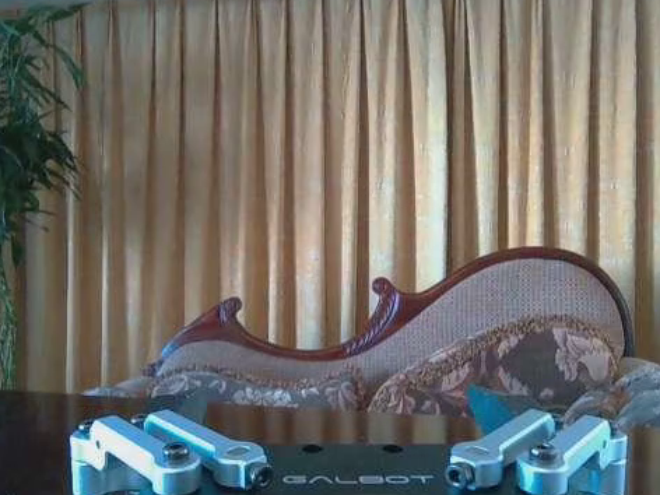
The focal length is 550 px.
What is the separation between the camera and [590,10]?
2420 mm

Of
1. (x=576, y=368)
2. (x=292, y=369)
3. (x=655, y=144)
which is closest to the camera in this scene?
(x=576, y=368)

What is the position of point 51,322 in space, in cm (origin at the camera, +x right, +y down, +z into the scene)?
(-143.6, 38.5, 274.5)

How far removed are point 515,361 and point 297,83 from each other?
1642mm

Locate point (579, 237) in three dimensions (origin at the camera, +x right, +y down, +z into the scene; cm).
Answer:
(107.1, -4.3, 238.6)

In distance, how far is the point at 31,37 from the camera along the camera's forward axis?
2304 mm

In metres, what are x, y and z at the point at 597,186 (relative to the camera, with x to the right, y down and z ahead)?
(1.149, -0.260, 2.394)

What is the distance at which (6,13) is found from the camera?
271.2 centimetres

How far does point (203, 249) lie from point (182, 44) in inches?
39.93

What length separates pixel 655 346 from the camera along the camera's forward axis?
2313 mm

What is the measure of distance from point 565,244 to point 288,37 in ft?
5.135

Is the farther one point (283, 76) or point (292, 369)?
point (283, 76)

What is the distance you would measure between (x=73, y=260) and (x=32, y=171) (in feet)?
2.165

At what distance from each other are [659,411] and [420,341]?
88.1 centimetres

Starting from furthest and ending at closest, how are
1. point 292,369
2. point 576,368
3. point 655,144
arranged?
point 655,144
point 292,369
point 576,368

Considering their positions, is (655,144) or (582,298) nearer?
(582,298)

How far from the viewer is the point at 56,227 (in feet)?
9.081

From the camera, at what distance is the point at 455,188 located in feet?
8.032

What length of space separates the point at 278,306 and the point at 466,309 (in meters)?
0.999

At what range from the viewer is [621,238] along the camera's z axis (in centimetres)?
234.6

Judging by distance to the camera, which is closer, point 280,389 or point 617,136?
point 280,389

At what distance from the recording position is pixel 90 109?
9.068ft

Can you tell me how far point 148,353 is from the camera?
2.673m
